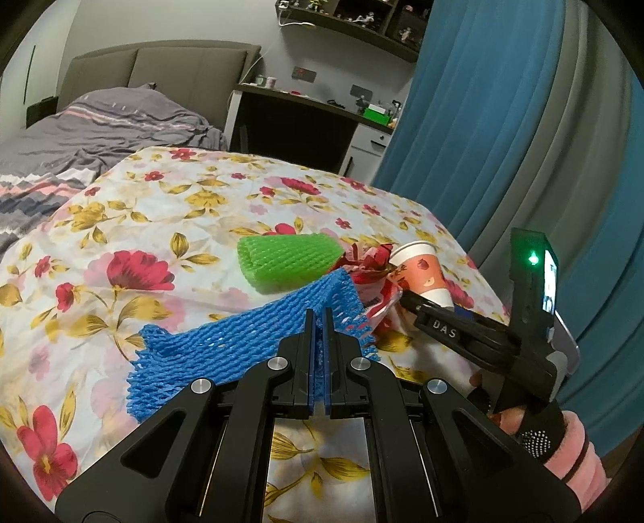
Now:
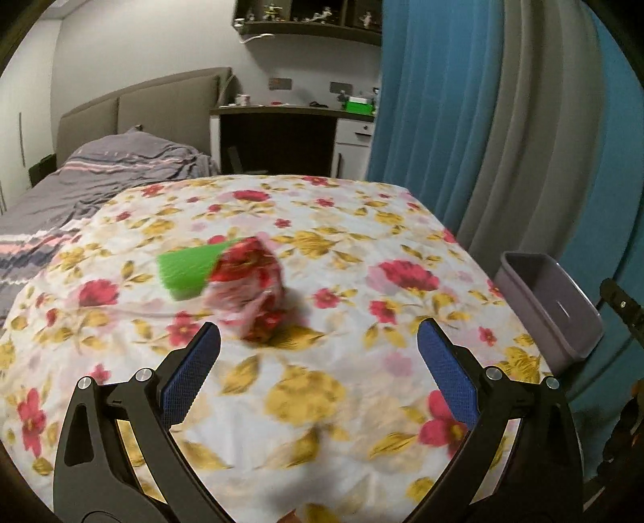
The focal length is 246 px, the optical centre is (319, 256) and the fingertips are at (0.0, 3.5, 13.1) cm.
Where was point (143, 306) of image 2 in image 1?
[222, 297]
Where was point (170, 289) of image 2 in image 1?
[262, 280]
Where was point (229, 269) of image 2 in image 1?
[367, 272]
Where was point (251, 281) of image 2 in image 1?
[376, 286]
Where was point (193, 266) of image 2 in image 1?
[293, 257]
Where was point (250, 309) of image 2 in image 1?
[375, 314]
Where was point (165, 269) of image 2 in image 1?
[262, 256]
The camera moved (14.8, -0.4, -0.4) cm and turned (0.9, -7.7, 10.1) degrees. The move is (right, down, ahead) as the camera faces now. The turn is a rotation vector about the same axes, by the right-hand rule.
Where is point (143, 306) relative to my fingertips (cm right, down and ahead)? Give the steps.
In image 1: (222, 297)
Lens distortion: too large to triangulate
Depth ≈ 22.9 cm
Right of the camera ≈ -20.6 cm
Down from the camera ≈ 5.8 cm
Offset = (right, down, depth) - fingertips = (-20.6, 5.8, 22.9) - (0.0, 3.5, 13.1) = (-20.6, 2.3, 9.8) cm
If I closed now, would that point be between the fingertips? no
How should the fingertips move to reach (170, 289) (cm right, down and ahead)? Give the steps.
In image 1: (262, 280)
Lens distortion: too large to triangulate
Depth ≈ 23.9 cm
Right of the camera ≈ -16.8 cm
Down from the camera ≈ 3.7 cm
Offset = (right, down, depth) - fingertips = (-16.8, 3.7, 23.9) - (0.0, 3.5, 13.1) = (-16.8, 0.2, 10.8) cm
If I closed now, would that point be between the fingertips? no
